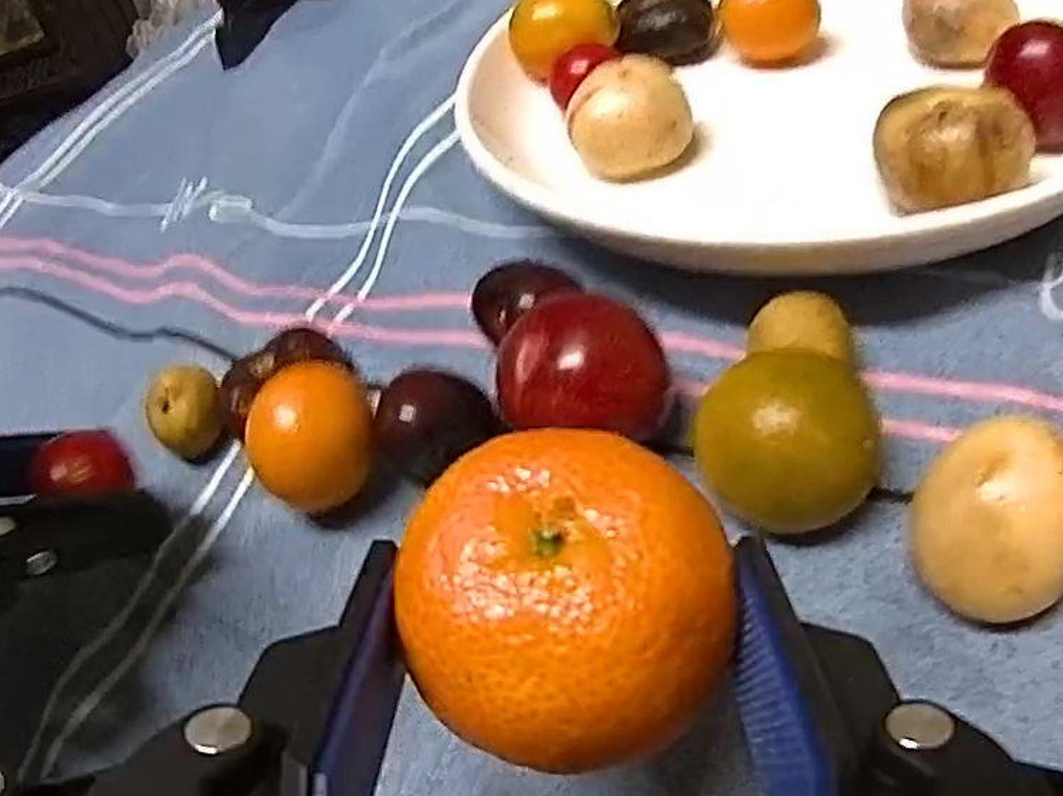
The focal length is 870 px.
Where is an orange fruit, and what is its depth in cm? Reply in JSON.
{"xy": [565, 578], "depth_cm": 9.7}
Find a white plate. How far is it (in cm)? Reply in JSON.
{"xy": [778, 186], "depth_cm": 26.1}
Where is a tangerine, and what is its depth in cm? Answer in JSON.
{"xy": [769, 14], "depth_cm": 29.4}
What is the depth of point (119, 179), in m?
0.434
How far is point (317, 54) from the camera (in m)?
0.446
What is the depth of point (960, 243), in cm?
19.5
